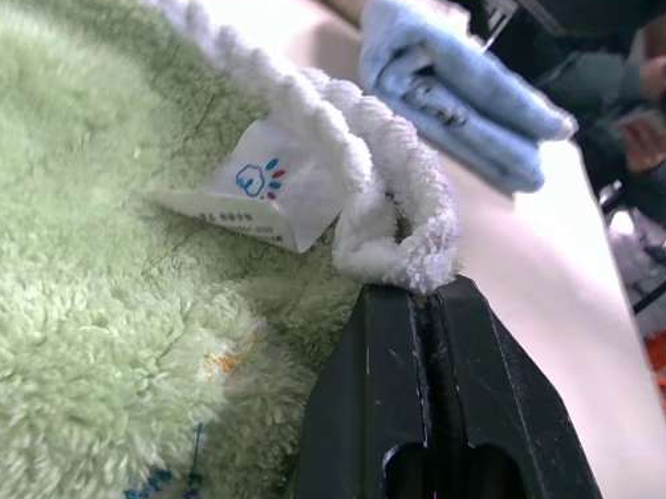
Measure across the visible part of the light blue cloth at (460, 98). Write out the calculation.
True size ~ 14.9 cm
Opposite edges: (362, 31), (537, 150)
Apparent size = sqrt((537 - 362)**2 + (150 - 31)**2) = 212 px
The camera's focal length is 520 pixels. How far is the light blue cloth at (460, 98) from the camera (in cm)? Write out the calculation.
Depth = focal length * true size / apparent size = 520 * 14.9 / 212 = 36.5 cm
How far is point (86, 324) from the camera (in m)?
0.080
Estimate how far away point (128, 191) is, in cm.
10.8
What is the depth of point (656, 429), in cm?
26.2
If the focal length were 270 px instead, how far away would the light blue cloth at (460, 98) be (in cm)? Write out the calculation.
Depth = focal length * true size / apparent size = 270 * 14.9 / 212 = 19.0 cm
